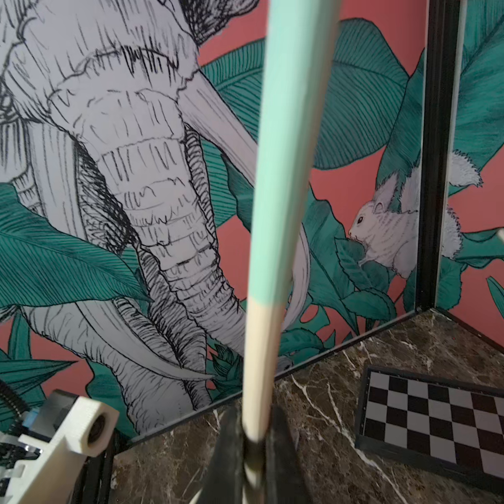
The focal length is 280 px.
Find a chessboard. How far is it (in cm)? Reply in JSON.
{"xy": [485, 436], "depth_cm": 37.0}
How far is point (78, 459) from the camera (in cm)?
20.6
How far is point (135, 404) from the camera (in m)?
0.54
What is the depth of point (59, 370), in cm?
47.0
